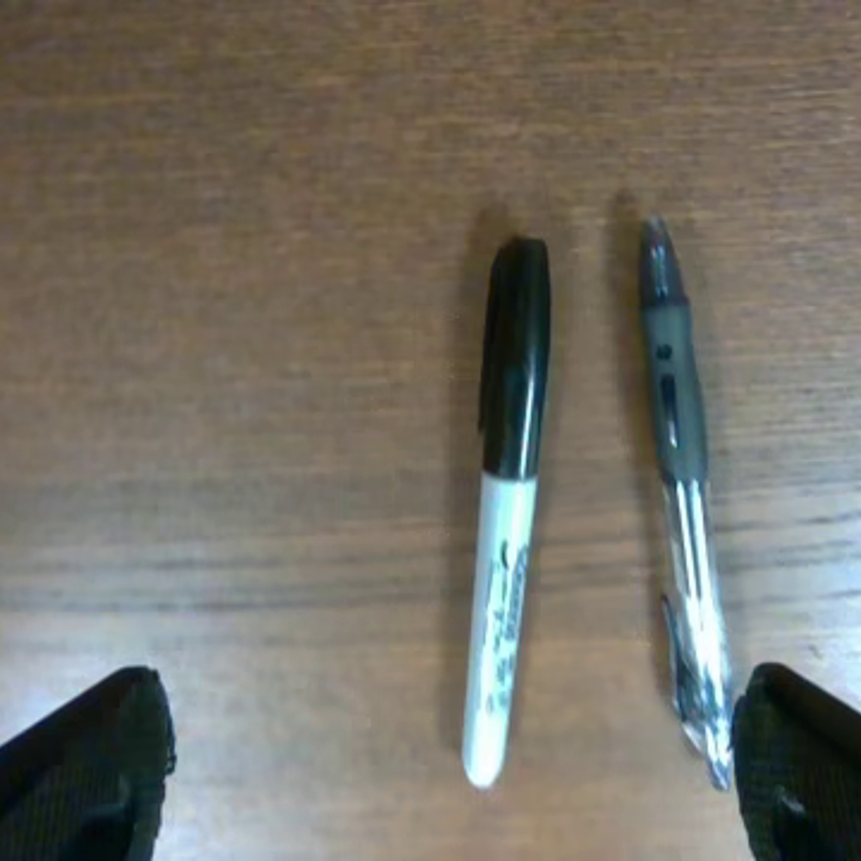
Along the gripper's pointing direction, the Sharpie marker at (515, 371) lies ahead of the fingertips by 8 cm.
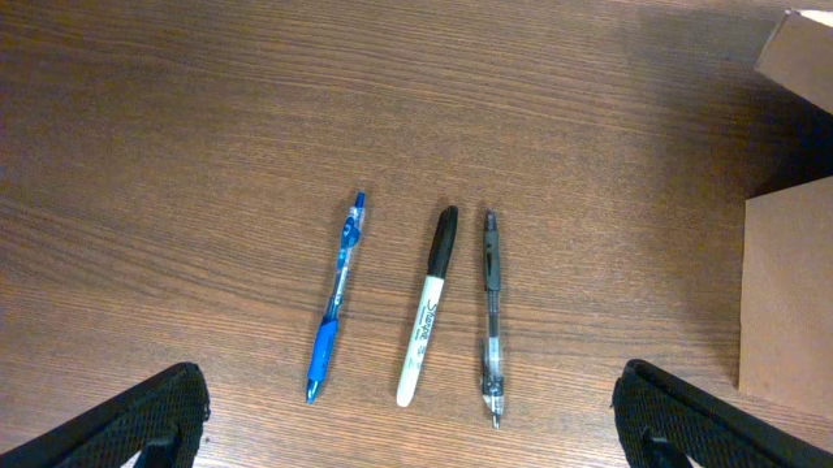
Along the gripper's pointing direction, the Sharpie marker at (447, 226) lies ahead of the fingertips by 19 cm.
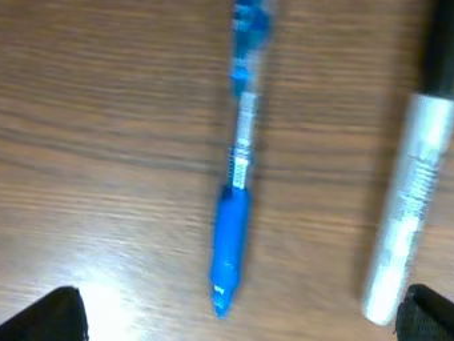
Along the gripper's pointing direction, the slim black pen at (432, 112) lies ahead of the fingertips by 6 cm.
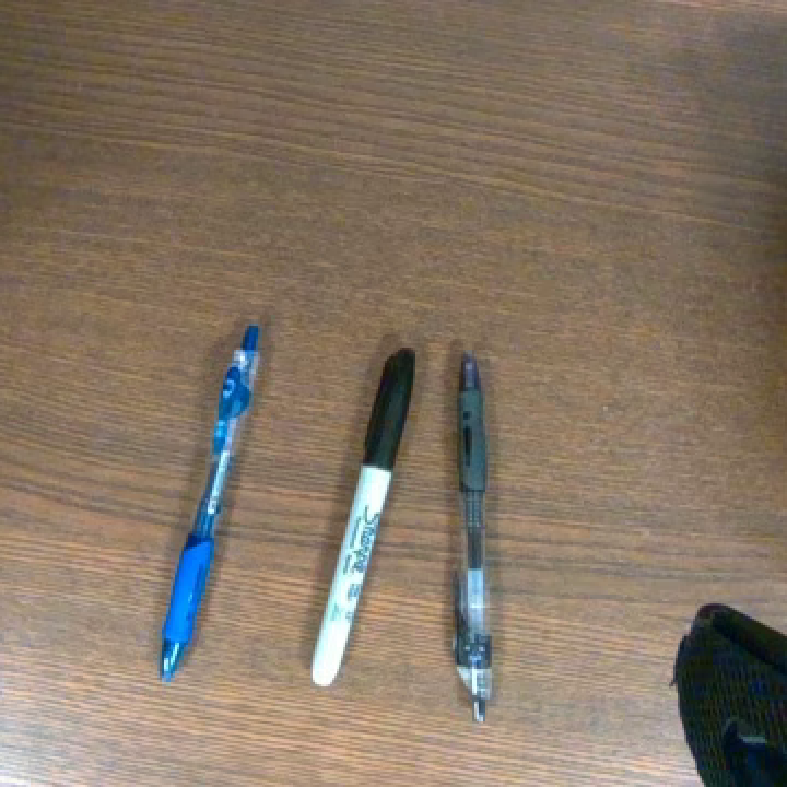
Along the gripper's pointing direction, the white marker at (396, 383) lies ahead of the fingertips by 19 cm.
